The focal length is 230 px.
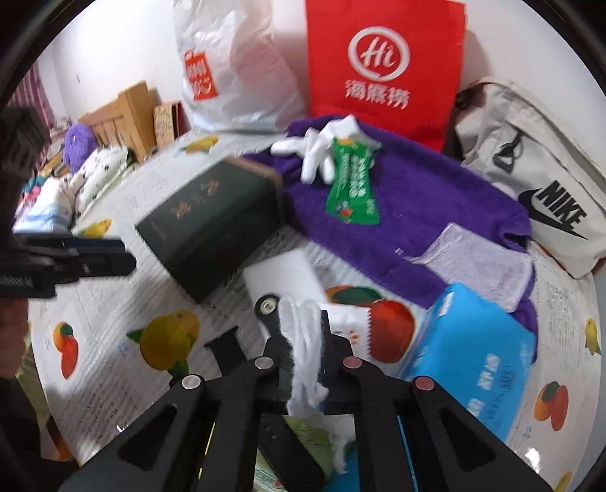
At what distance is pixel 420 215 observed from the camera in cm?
23.7

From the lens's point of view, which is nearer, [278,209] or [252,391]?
[252,391]

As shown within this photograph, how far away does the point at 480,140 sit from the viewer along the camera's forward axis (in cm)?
22.9

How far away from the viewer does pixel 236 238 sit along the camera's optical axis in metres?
0.182

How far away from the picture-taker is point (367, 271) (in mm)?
195

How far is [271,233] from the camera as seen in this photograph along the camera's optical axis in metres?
0.219

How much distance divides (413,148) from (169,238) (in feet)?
1.040

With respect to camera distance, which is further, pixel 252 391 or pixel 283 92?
pixel 283 92

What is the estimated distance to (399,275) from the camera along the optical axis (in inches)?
6.82

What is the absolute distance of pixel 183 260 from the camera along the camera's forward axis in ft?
0.480

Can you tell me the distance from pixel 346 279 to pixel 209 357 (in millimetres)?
132

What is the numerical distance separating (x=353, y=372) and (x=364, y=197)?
0.202 metres

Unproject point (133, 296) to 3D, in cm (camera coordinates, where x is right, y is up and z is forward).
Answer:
(-18.1, -4.1, 18.9)

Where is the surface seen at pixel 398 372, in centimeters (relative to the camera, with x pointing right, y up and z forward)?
(6.3, -8.0, 14.0)

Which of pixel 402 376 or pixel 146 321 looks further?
pixel 146 321

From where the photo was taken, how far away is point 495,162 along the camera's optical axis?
213 millimetres

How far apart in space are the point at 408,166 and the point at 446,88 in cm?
13.4

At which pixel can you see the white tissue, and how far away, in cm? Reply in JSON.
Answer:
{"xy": [303, 352], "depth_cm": 9.5}
